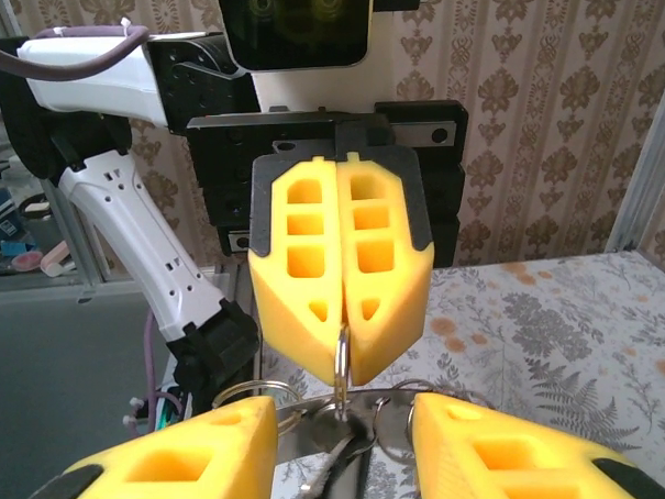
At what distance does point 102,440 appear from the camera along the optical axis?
0.50 m

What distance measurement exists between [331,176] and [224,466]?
0.289ft

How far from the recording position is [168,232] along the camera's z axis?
44.5 cm

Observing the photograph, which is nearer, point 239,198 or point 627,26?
point 239,198

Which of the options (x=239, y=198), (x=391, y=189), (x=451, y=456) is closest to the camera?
(x=451, y=456)

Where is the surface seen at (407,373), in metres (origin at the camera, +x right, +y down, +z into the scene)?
(0.100, 0.166, 0.572)

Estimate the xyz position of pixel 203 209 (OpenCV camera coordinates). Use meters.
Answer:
(-0.219, -0.069, 0.737)

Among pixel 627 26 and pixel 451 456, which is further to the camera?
pixel 627 26

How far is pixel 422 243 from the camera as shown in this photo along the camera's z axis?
0.12 metres

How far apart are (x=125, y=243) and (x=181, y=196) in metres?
0.31

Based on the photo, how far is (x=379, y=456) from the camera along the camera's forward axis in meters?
0.47

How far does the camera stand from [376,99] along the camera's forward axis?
165mm

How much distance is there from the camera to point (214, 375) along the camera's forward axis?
0.44 m

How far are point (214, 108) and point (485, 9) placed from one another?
54.6 centimetres

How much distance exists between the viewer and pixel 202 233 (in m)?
0.76

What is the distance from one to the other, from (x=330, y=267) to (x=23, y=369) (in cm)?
66.7

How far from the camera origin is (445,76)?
664 mm

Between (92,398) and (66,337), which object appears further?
(66,337)

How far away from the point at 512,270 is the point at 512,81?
1.049ft

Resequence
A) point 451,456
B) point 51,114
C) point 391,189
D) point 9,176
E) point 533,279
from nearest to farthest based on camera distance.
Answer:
point 451,456, point 391,189, point 51,114, point 533,279, point 9,176

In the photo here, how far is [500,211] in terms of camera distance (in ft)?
2.65

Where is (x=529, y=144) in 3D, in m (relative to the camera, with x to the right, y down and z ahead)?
(0.345, -0.184, 0.742)

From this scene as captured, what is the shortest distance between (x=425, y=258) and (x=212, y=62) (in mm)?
188
